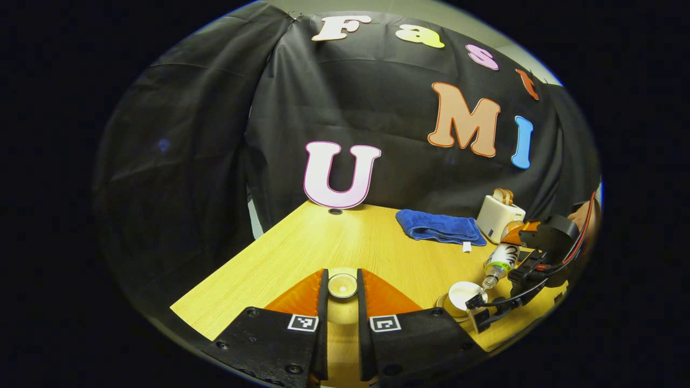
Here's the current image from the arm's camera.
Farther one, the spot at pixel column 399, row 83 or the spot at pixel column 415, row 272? Comparing how far the spot at pixel column 399, row 83 and the spot at pixel column 415, row 272 are from the camera, the farther is the spot at pixel column 399, row 83.
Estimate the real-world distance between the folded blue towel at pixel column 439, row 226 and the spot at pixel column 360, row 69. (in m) In the real scene, the folded blue towel at pixel column 439, row 226 and the spot at pixel column 360, row 69 are separated by 0.744 metres, point to point.
